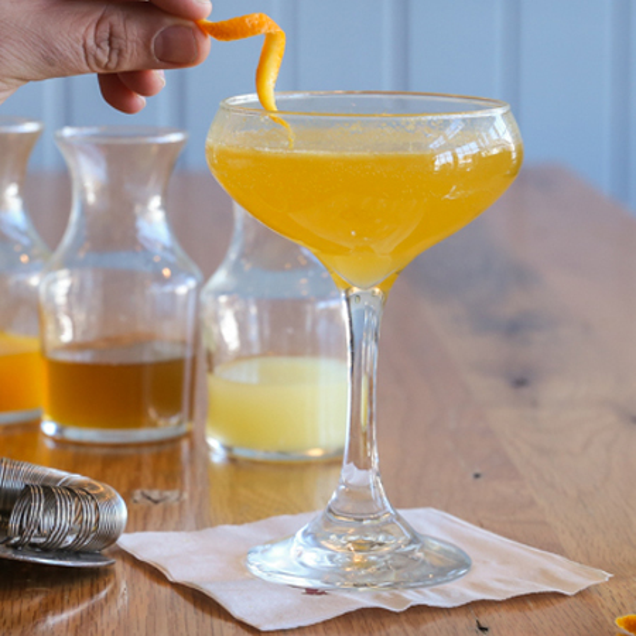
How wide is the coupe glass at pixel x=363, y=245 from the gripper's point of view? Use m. 0.086 m
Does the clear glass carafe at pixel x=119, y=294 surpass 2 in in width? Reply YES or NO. YES
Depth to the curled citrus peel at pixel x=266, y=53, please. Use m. 0.568 m
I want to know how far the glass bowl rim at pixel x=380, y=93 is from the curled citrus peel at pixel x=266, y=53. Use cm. 5.0 cm
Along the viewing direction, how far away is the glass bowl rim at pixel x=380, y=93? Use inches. 23.6 in
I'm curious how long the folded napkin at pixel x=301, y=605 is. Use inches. 6.2 in
